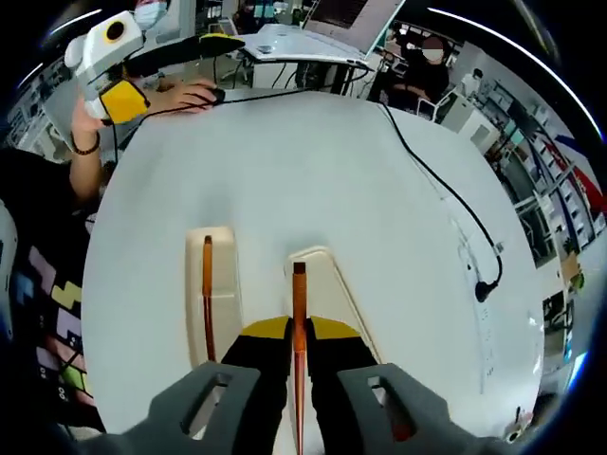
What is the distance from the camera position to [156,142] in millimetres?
261

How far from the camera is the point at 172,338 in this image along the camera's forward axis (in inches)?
5.65

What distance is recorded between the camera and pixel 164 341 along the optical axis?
140 mm

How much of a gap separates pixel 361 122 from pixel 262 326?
426mm

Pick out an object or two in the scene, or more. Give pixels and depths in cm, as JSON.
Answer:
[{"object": "white bench", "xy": [285, 160], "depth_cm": 27.7}, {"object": "cutlery case", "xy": [225, 284], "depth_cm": 18.1}, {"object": "brown utensil", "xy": [299, 322], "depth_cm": 11.2}, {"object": "case lid", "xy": [333, 289], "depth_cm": 19.8}]

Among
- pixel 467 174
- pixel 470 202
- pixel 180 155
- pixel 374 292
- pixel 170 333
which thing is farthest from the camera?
pixel 467 174

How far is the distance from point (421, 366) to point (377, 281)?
0.427 ft

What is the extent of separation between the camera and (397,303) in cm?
20.2

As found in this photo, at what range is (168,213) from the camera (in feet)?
0.676

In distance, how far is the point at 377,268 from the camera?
219 millimetres

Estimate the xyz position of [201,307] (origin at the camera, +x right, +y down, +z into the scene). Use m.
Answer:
(-0.096, 0.079, 0.167)

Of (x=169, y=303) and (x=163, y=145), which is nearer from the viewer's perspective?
(x=169, y=303)

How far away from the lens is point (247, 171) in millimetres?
255

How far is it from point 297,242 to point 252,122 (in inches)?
9.27

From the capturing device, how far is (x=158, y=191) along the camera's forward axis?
217mm

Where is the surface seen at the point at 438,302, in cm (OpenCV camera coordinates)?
(18.6, 10.3, 20.9)

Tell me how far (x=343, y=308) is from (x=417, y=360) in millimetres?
124

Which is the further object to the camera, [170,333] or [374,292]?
[374,292]
